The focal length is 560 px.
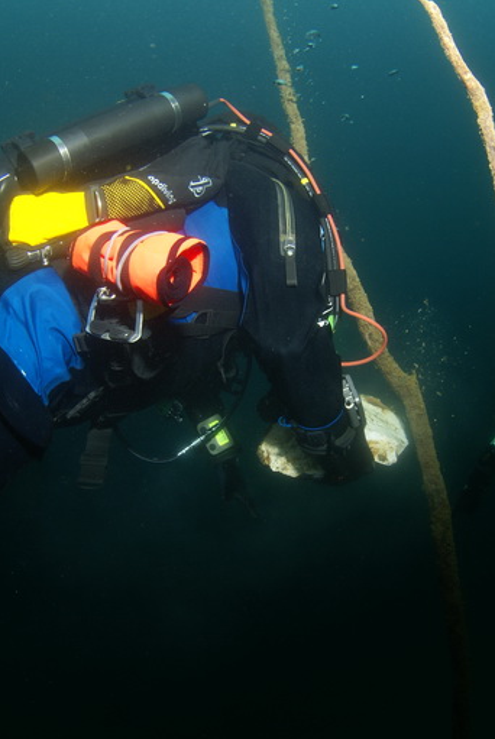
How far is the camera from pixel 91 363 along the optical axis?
2.47m

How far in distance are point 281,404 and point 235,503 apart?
4558mm

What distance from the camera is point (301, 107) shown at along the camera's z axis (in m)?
27.2

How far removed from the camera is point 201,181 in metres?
2.44

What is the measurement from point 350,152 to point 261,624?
2153 cm

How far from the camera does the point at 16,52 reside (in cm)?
2930

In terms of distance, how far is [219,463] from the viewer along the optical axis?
12.1ft

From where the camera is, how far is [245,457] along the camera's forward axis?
727cm

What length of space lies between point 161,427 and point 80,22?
123ft

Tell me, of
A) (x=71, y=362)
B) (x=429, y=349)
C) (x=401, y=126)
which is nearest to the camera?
(x=71, y=362)

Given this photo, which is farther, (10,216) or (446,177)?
(446,177)

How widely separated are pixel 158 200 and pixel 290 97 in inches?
118

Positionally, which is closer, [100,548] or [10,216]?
[10,216]

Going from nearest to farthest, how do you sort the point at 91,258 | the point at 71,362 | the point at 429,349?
the point at 91,258 → the point at 71,362 → the point at 429,349

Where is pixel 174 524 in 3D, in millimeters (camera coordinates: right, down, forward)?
(-903, 1927, 6834)

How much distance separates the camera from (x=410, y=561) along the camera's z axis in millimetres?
6596

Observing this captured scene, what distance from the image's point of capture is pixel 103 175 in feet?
8.12

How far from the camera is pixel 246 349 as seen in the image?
283 cm

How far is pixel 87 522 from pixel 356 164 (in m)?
19.1

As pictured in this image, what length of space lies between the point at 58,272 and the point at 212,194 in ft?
2.43

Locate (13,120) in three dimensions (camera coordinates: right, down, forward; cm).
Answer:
(-886, -942, 2166)

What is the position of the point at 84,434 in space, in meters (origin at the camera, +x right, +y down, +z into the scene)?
(-2.24, 0.91, 7.68)
